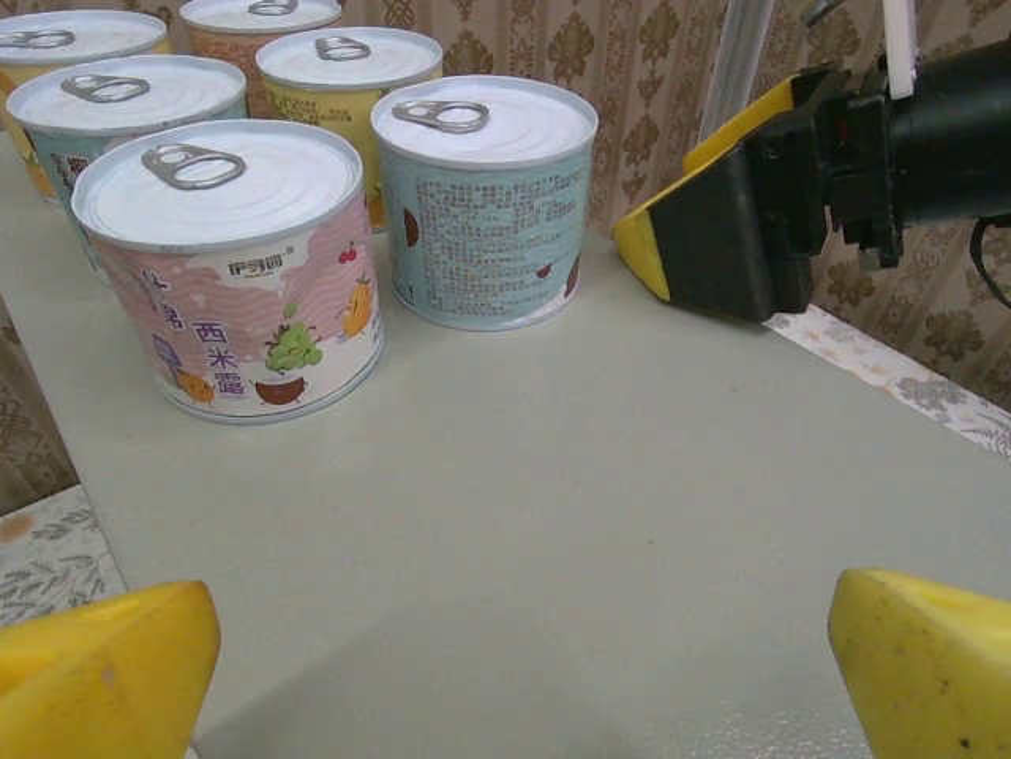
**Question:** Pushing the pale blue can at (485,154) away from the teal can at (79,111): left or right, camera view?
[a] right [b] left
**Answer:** a

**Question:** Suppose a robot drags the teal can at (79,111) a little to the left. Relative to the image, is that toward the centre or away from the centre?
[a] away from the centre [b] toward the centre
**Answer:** a

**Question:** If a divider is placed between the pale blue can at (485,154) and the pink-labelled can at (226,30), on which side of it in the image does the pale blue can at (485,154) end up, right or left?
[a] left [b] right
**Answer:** b

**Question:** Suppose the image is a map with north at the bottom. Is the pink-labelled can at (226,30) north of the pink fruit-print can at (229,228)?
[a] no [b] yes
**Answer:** a

